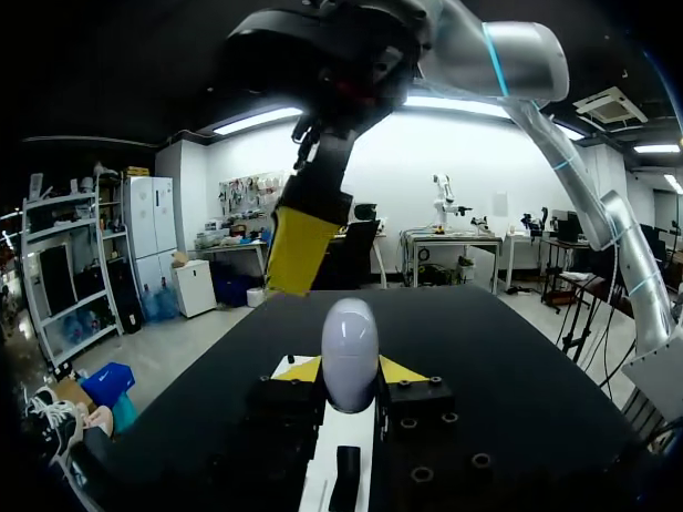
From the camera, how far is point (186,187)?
295.0 cm

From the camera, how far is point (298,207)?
8.9 cm

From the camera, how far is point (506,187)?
262.2 cm

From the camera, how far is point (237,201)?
336.5 cm

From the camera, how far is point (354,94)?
8.5 cm

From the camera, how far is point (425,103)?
233.3 cm

